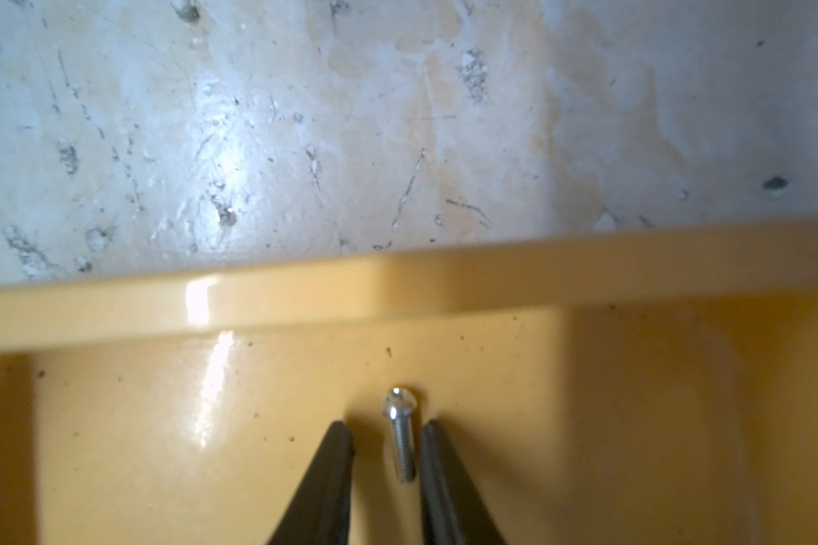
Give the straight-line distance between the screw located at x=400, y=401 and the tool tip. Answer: 1.6 centimeters
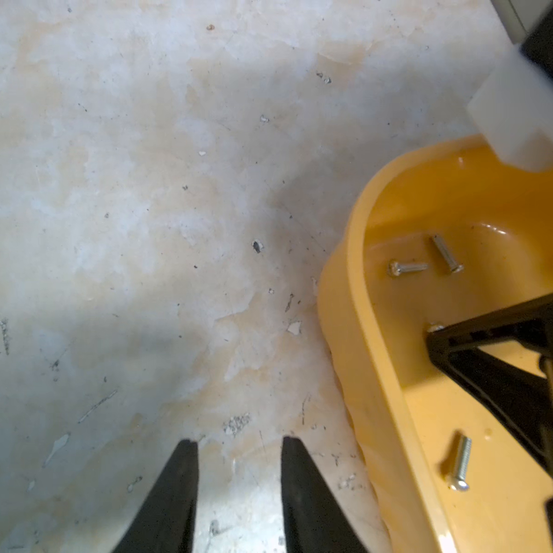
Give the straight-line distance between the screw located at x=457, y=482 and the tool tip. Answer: 11.9 centimeters
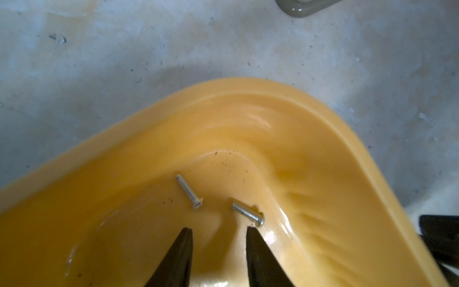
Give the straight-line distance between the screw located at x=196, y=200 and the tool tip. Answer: 2.5 centimeters
